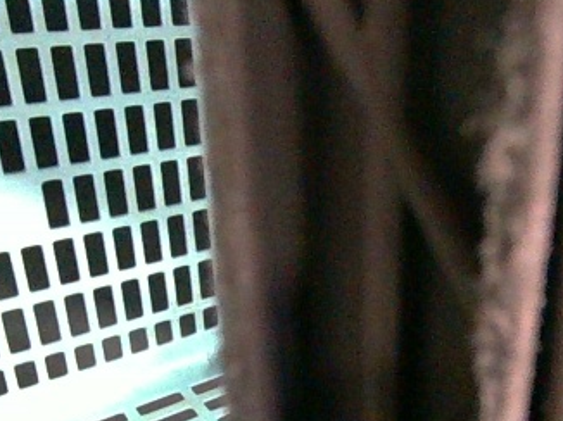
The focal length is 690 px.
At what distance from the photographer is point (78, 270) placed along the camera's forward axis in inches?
12.48

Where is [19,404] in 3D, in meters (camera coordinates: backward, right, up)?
(-0.317, -0.118, -0.088)

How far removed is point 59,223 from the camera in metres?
0.307

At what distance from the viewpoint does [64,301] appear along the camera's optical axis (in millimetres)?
317

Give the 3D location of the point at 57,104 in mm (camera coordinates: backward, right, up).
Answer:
(-295, -88, 41)

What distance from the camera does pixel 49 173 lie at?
30.0cm

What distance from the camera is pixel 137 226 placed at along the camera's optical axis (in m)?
0.327

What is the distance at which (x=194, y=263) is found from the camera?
34.8 centimetres

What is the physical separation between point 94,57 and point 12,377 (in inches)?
5.61

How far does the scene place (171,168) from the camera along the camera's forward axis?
33.0 cm

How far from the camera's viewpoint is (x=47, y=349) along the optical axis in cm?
31.8

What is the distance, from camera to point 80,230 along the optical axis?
0.313m

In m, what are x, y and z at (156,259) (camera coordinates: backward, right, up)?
(-0.336, -0.059, -0.024)
